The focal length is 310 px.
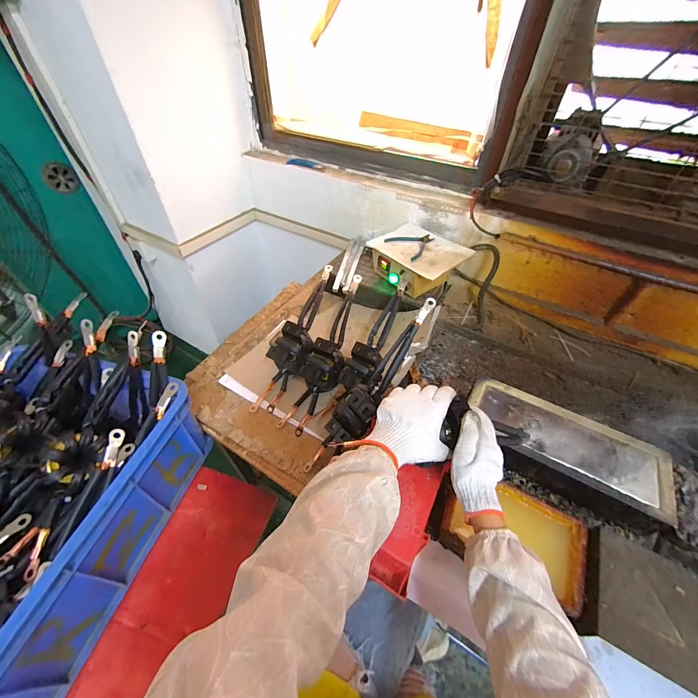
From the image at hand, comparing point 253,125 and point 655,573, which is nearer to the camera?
point 655,573

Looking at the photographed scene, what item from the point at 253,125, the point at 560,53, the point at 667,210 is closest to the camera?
the point at 560,53

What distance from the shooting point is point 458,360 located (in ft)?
2.581

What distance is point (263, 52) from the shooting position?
96.9 cm

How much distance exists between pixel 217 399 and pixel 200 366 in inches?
4.30

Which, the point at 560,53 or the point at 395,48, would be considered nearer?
the point at 560,53

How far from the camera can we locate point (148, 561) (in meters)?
0.544

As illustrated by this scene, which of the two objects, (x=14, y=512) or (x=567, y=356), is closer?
(x=14, y=512)

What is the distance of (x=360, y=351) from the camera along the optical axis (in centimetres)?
68.2

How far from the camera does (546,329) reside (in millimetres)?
888

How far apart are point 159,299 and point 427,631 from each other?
157.5 cm

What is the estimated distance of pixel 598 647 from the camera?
1.387 ft

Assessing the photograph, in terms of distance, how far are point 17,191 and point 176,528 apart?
130.4cm

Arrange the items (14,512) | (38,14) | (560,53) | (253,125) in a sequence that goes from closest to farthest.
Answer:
(14,512), (560,53), (38,14), (253,125)

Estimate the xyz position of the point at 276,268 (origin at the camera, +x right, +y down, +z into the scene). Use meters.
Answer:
(-0.319, -0.349, 1.360)

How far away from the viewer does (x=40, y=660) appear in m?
0.399

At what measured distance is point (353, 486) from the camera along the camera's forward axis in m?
0.320

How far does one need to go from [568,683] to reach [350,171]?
47.71 inches

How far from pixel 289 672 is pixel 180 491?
1.727 feet

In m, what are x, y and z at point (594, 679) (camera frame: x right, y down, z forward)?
(0.202, 0.273, 0.250)

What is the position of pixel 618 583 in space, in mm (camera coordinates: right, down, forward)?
(361, 316, 408)

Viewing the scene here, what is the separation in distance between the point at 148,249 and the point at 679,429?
5.393 feet

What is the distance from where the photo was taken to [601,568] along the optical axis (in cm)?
42.1
